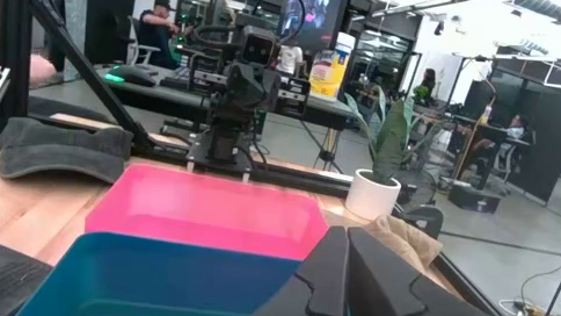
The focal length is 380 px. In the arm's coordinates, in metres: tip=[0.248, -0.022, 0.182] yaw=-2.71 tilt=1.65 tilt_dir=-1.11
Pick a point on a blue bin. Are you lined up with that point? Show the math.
Blue bin: at (124, 279)
Going straight down, the gripper lands: below the image
Error right in the image ≈ -0.139 m
Error up in the image ≈ 0.200 m
Image right, in the arm's axes = (cos(yaw), sin(yaw)) = (cos(-2.71), sin(-2.71)) = (-0.908, -0.418)
Image up, in the arm's axes = (-sin(yaw), cos(yaw)) = (0.418, -0.908)
Move = error right × image right + error up × image up = -0.139 × (-0.908, -0.418) + 0.200 × (0.418, -0.908) = (0.210, -0.123) m
Goal = tip + move = (0.248, -0.022) + (0.210, -0.123) = (0.458, -0.145) m
Distance to move = √(0.210² + (-0.123)²) = 0.243 m
Lined up (within 0.02 m)? 0.243 ≥ 0.02, so no
